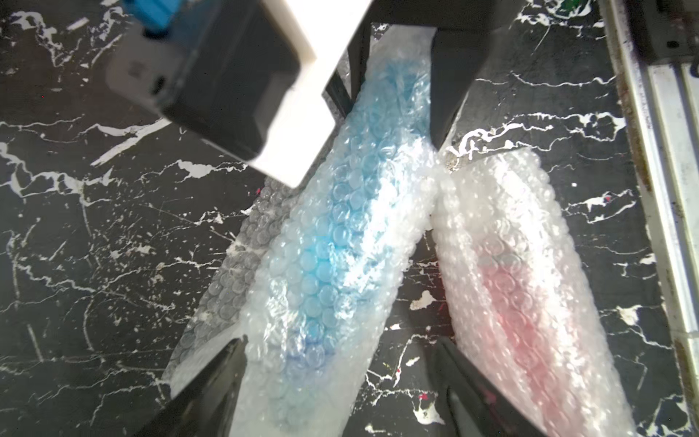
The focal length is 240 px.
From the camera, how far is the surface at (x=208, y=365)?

7.6cm

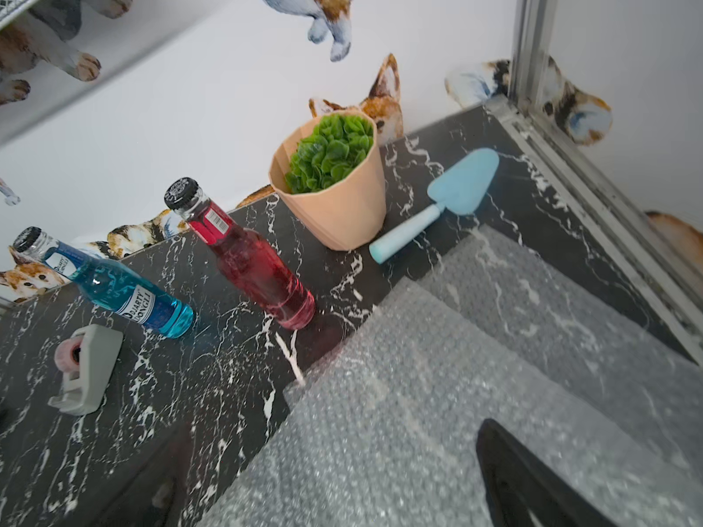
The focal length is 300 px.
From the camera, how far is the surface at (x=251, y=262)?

28.1cm

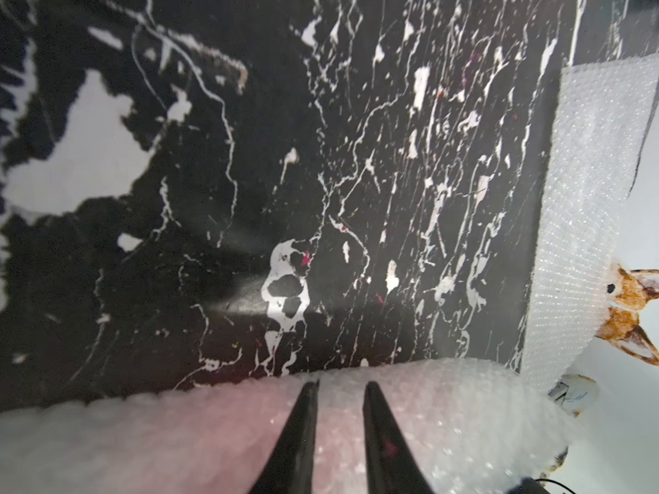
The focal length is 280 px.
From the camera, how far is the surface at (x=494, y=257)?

23.1cm

